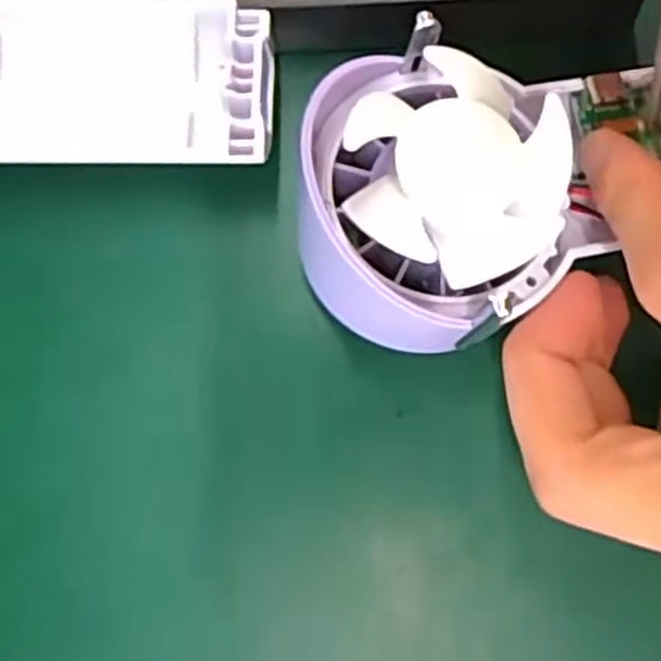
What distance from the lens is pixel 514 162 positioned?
0.553 feet

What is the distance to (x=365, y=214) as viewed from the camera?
0.559 ft

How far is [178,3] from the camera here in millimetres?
201

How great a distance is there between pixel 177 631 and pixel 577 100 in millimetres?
578

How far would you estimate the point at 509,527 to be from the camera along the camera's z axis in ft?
0.696

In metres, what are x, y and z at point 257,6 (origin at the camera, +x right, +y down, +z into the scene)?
(-0.018, -0.081, 0.203)

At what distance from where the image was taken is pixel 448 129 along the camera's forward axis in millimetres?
169

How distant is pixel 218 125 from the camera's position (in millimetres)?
198

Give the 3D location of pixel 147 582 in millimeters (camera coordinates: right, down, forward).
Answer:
(-138, 189, 675)

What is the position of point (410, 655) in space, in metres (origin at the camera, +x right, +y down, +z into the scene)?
(0.019, 0.075, 0.206)

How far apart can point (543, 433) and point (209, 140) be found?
0.330 feet

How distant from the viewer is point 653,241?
6.09 inches

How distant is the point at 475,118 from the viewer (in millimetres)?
170

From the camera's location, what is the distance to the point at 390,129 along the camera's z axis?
6.59 inches

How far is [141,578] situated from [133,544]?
2.6 cm

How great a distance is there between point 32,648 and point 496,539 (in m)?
0.493
